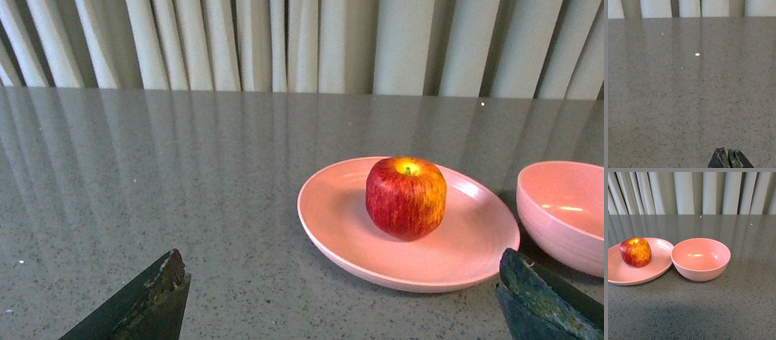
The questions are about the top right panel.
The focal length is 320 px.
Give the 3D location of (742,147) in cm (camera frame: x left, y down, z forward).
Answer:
(-5.3, 6.6, 33.1)

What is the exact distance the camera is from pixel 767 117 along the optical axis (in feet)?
1.24

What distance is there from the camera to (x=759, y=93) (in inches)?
16.66

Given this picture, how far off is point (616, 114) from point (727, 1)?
413mm

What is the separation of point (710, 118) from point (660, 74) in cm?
13.0

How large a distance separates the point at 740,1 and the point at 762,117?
0.41m

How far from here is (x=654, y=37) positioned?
0.59 metres

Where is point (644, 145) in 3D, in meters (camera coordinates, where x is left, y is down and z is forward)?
(0.050, 0.065, 0.336)

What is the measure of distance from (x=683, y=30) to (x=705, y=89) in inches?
8.49

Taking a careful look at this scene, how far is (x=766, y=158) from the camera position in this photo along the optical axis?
0.32 m

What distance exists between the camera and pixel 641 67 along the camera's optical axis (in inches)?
19.46

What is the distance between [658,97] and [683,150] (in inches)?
4.36

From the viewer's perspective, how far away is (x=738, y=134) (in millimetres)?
351

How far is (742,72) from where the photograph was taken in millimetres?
478

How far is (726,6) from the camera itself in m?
0.70

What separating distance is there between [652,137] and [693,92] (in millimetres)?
104

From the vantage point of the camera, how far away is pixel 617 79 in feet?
1.51

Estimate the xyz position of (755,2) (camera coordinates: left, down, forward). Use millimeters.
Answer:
(-138, -177, 694)
